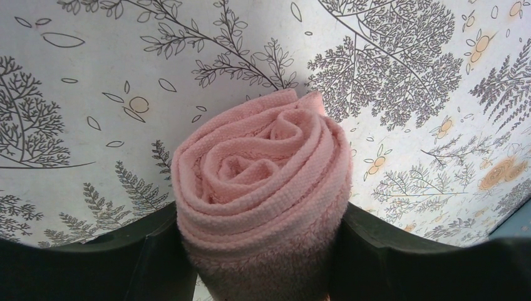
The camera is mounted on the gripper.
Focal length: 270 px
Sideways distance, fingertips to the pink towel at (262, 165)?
right by 1 mm
